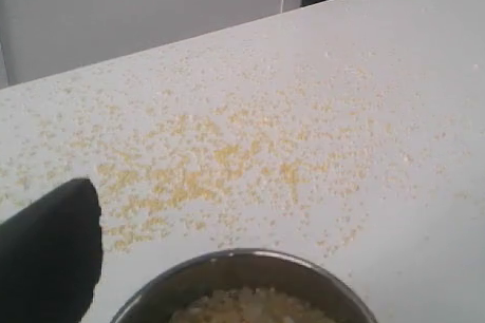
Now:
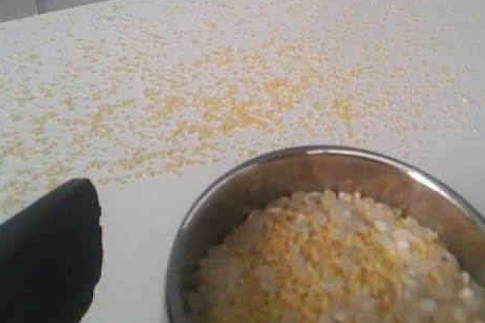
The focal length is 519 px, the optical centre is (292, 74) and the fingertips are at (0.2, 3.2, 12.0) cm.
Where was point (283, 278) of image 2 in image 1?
out of view
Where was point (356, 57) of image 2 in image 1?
[306, 119]
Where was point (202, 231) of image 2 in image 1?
out of view
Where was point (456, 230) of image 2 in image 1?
[353, 322]
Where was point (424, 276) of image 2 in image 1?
out of view
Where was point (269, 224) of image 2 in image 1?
out of view
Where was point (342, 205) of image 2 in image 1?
[256, 302]
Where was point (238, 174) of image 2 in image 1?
[159, 283]
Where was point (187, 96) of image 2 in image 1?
[140, 169]
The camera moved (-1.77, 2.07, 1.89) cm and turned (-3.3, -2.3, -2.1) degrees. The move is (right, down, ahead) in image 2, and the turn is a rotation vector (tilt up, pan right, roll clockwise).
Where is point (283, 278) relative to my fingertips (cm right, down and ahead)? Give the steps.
Match in image 1: out of view, so can't triangulate
Depth by eye ≈ 10.4 cm
Right of the camera = (x - centre x) · depth / focal length = (283 - 292) · 10.4 / 519 = -0.2 cm
Down from the camera = (y - centre y) · depth / focal length = (278 - 74) · 10.4 / 519 = 4.1 cm
Offset = (right, down, depth) - fingertips = (-0.2, 4.1, 10.4) - (0.2, 3.2, 12.0) = (-0.4, 0.9, -1.6) cm
If I closed now, would that point be between the fingertips? yes
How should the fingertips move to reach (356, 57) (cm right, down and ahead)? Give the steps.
Match in image 1: (306, 119)
Lens distortion: small
With the camera's turn undone = (306, 119) rotated by (3.3, 2.3, 2.1) degrees = (326, 90)
Disparity in y = 90 - 57 = 33 px
Pixels from centre = 90 - 74 = 16 px
Depth = (focal length · move down - pixels from centre · move ahead) / disparity = (519 · 2.07 - 16 · 1.89) / 33 = (1074.33 - 30.24) / 33 = 1044.09 / 33 = 31.6 cm
Right of the camera = (x - centre x) · depth / focal length = (356 - 292) · 31.6 / 519 = 3.9 cm
Down from the camera = (y - centre y) · depth / focal length = (57 - 74) · 31.6 / 519 = -1.0 cm
Offset = (right, down, depth) - fingertips = (3.9, -1.0, 31.6) - (0.2, 3.2, 12.0) = (3.7, -4.2, 19.6) cm
If I closed now, would that point be between the fingertips? no
